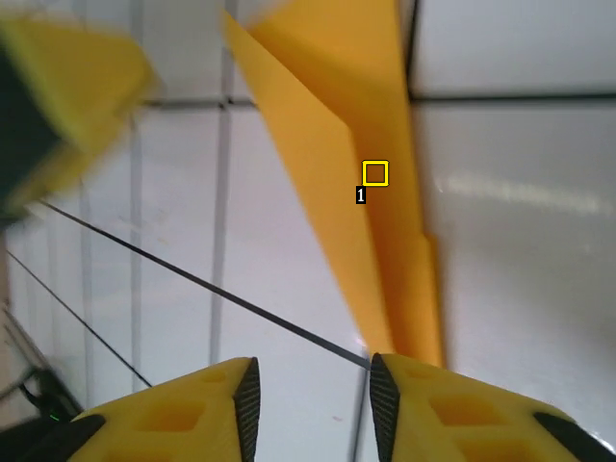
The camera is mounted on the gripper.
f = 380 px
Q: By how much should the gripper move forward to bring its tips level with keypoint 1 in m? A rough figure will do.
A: 0.07
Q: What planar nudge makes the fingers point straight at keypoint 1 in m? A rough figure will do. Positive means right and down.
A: [+0.02, -0.03]
